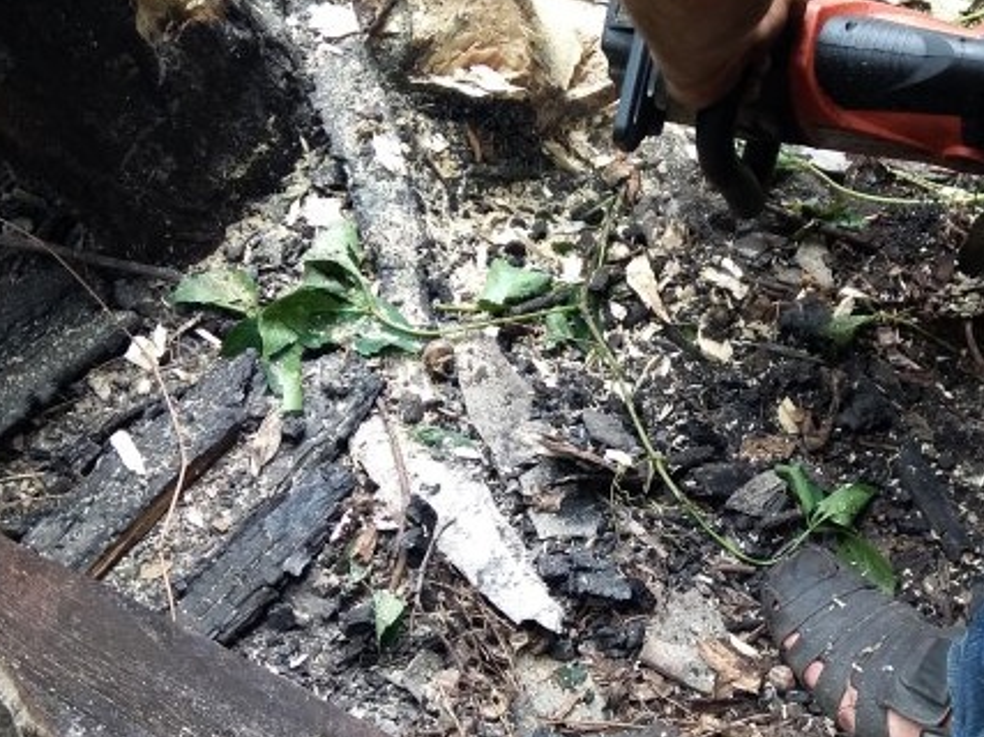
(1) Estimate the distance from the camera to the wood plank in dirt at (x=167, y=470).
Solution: 4.2 feet.
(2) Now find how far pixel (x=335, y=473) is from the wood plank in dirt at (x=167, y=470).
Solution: Close to 0.4 feet.
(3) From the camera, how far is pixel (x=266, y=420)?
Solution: 4.3 feet, roughly.
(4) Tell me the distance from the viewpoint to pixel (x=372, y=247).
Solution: I'd estimate 4.6 feet.
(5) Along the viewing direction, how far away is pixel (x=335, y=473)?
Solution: Estimated at 4.2 feet.
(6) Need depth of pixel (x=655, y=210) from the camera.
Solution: Somewhere near 4.8 feet.
